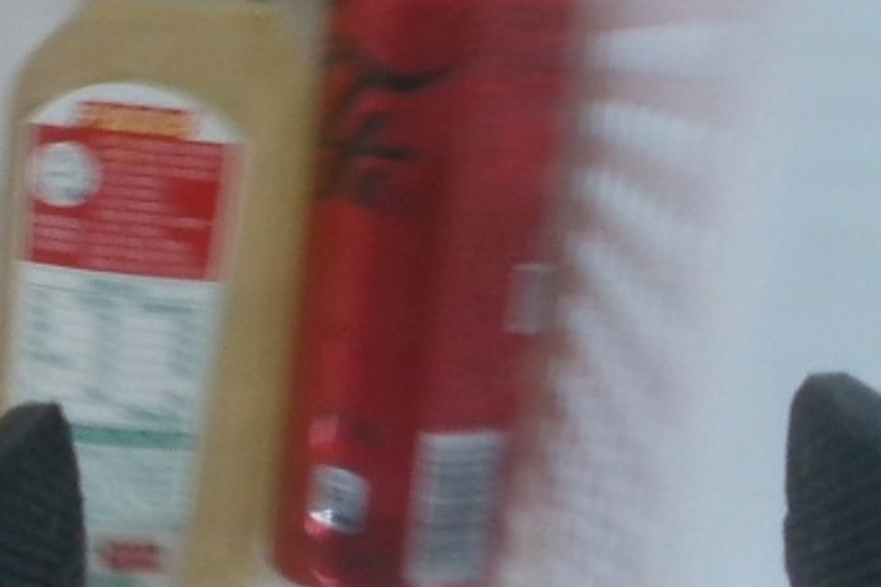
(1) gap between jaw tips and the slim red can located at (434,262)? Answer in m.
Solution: Around 0.125 m
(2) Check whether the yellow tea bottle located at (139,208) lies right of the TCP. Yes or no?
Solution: No
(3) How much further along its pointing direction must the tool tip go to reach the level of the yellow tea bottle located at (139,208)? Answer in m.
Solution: Around 0.103 m
